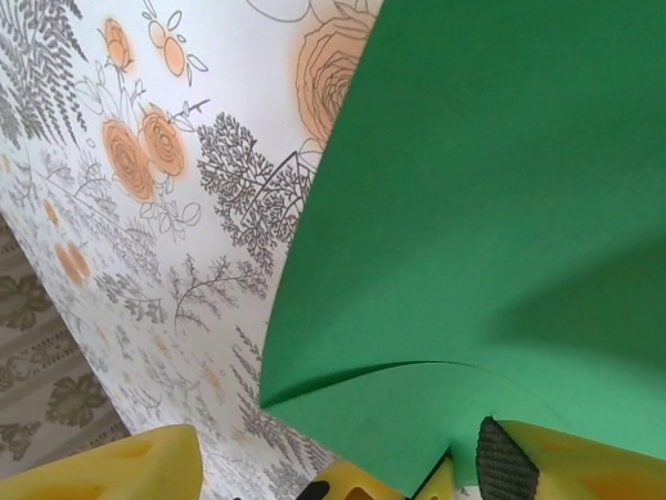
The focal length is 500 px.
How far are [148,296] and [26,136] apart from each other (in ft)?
0.450

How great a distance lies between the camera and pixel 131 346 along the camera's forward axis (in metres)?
0.384

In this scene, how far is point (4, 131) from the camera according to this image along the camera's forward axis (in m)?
0.357

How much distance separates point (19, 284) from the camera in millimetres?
584

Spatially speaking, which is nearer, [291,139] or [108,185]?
[291,139]

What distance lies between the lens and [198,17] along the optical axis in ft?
0.494

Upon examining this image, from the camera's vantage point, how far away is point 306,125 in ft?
0.460

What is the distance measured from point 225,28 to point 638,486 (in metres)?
0.143

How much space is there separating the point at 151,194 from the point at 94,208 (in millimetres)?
86

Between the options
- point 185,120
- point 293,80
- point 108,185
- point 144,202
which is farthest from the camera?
point 108,185

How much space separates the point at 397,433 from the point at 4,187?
442 millimetres

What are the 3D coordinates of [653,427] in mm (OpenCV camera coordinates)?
(69, 38, 106)

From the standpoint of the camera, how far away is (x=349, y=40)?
117 millimetres

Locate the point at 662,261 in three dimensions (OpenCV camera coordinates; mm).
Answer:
(57, 2, 86)

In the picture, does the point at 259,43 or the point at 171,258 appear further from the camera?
the point at 171,258

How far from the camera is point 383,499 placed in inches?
5.86

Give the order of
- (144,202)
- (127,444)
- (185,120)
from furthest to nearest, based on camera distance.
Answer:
1. (144,202)
2. (185,120)
3. (127,444)

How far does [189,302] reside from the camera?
0.261 metres

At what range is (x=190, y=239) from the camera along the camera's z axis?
22.5cm

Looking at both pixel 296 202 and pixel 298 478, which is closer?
pixel 296 202

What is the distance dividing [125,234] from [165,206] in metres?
0.067

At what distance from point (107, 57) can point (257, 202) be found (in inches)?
3.67

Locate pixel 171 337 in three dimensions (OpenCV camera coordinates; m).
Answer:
(-0.099, 0.054, 0.307)
